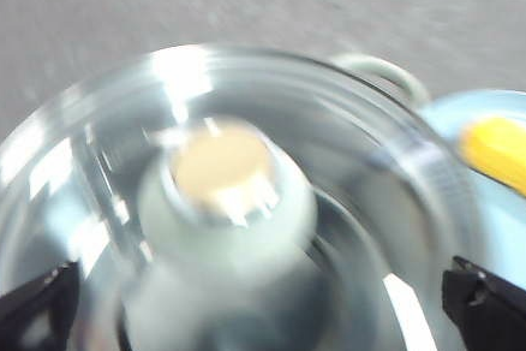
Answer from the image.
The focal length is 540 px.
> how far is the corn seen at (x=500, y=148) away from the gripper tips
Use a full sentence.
The corn seen at (x=500, y=148) sits 32.3 centimeters from the gripper's fingertips.
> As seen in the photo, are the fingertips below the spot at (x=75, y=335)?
No.
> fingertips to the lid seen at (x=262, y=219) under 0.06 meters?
no
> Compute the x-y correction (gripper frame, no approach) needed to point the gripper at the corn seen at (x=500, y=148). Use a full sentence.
In the gripper frame, pointing the fingers straight at the corn seen at (x=500, y=148) calls for a shift of 17.3 centimeters right and 5.6 centimeters down.
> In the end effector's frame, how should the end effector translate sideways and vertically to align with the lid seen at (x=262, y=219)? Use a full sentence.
In the end effector's frame, pointing the fingers straight at the lid seen at (x=262, y=219) calls for a shift of 0.1 centimeters left and 2.6 centimeters down.
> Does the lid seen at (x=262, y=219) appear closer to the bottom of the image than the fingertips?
No.
